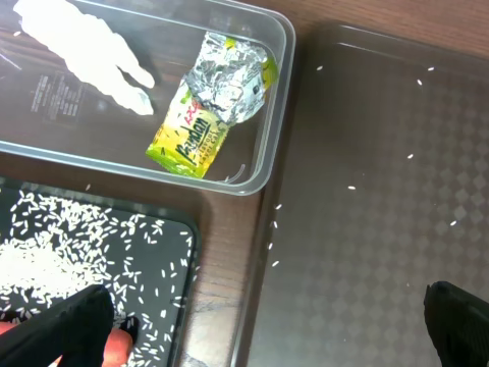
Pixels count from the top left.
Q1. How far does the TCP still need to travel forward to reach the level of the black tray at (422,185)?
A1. Roughly 21.8 centimetres

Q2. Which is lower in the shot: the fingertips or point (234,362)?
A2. Point (234,362)

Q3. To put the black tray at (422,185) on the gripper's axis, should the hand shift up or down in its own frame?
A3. Down

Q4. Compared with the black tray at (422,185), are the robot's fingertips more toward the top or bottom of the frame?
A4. Bottom

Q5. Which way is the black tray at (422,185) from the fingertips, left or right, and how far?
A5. Right 14.9 centimetres

